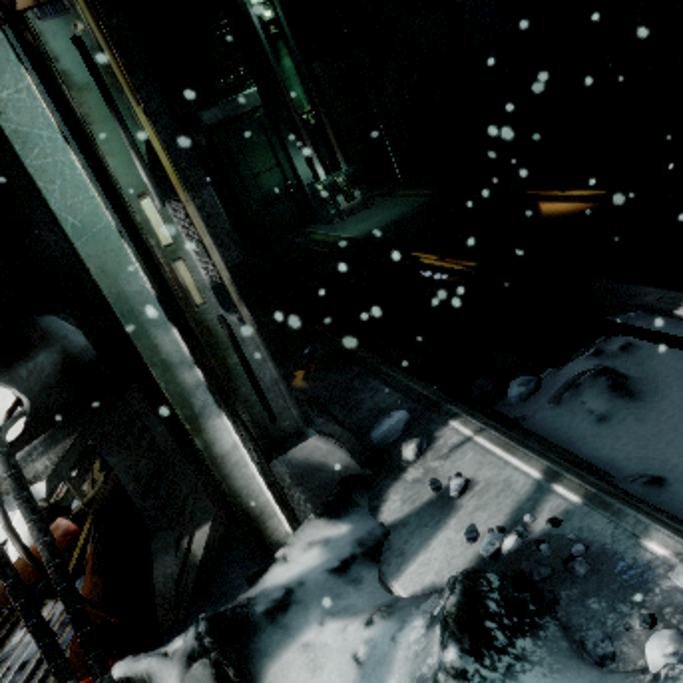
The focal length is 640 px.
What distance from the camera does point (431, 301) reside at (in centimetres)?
574

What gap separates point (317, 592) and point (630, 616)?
1.03 metres

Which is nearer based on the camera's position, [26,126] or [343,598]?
[26,126]

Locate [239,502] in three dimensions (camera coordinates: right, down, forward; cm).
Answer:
(-38, 64, 252)

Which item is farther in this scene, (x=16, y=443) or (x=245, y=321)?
(x=245, y=321)

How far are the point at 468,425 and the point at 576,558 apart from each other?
1042 mm

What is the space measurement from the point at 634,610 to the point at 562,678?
303 mm

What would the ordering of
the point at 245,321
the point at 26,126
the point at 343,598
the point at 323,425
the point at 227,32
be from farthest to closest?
1. the point at 227,32
2. the point at 323,425
3. the point at 245,321
4. the point at 343,598
5. the point at 26,126

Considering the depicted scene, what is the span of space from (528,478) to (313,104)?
9.58 metres

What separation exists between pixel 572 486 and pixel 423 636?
820 mm

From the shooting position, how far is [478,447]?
270cm

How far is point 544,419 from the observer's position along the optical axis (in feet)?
10.7

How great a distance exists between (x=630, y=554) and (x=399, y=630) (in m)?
0.74

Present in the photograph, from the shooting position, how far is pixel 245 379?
249 cm

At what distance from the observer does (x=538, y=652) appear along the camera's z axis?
1.65 meters

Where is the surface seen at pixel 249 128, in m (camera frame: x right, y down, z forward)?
(-1.46, -3.53, 10.94)

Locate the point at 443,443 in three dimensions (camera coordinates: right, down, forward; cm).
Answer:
(47, 47, 284)

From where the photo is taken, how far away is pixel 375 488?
2.75 metres

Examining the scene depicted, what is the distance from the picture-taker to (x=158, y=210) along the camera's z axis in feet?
7.06

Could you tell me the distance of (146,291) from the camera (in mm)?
2233

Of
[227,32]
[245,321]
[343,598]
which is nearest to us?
[343,598]

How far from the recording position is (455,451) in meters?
2.75
